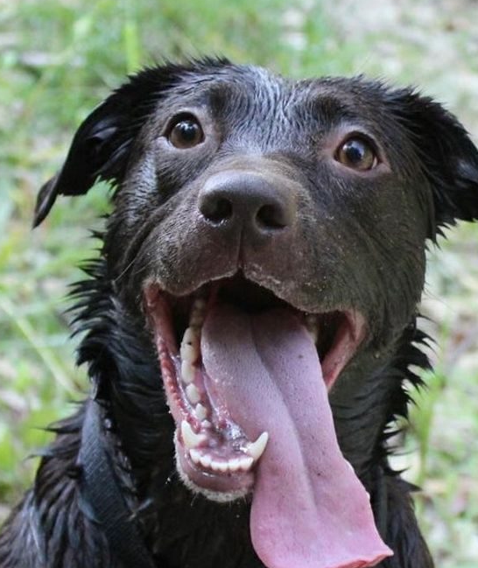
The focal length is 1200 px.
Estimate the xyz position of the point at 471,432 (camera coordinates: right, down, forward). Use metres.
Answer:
(0.86, 0.55, 4.47)

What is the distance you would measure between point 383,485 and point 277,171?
0.81 metres

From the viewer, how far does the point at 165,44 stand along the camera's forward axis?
228 inches

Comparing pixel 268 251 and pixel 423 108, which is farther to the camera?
pixel 423 108

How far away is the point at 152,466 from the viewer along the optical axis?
99.4 inches

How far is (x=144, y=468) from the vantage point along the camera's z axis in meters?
2.54

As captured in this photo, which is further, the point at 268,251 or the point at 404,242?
the point at 404,242

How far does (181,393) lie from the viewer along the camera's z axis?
2.28m

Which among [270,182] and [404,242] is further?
[404,242]

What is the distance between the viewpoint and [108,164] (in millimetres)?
2839

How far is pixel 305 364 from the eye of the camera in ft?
7.49

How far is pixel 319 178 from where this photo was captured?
2396 mm

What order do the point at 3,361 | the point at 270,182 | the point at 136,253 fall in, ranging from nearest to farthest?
the point at 270,182 < the point at 136,253 < the point at 3,361

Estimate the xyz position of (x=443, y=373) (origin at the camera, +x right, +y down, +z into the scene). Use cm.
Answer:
(74, 32, 436)

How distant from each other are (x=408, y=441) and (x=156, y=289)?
7.47ft

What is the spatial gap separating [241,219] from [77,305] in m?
0.75

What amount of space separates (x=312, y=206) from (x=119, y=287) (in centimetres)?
49

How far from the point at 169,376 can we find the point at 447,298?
10.2ft

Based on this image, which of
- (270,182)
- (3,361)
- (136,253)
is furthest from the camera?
(3,361)

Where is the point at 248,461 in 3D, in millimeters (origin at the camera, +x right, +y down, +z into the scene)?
(16, 315, 2135)

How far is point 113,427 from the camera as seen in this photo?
258 centimetres

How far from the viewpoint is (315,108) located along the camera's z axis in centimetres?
255

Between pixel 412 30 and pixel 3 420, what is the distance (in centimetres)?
410
